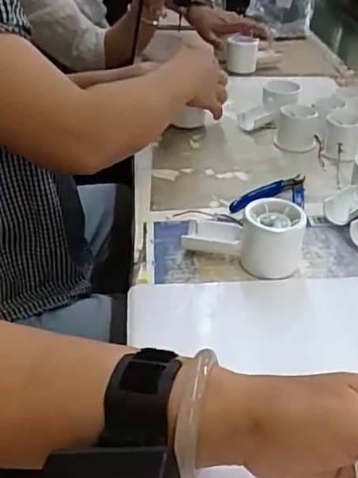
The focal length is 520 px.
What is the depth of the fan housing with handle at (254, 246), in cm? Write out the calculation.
Edges: (181, 238), (303, 238)
True span ≈ 11.7 cm
Apparent span = 303 − 181 = 122 px
Distance = focal length × true span / apparent span = 520 × 11.7 / 122 = 49.9 cm
